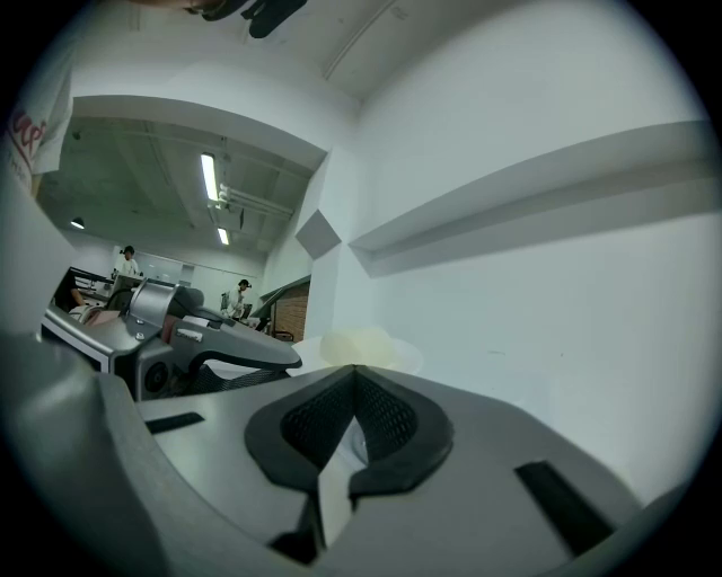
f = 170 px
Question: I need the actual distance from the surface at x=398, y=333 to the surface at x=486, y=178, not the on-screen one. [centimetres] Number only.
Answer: 63.2

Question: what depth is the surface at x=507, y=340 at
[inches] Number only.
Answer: 14.7

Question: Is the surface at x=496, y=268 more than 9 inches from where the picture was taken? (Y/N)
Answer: Y

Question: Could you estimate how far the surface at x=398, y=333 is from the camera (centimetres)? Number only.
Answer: 70.4

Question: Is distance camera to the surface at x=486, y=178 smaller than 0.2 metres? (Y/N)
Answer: N

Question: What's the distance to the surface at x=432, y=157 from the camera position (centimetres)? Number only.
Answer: 49.4

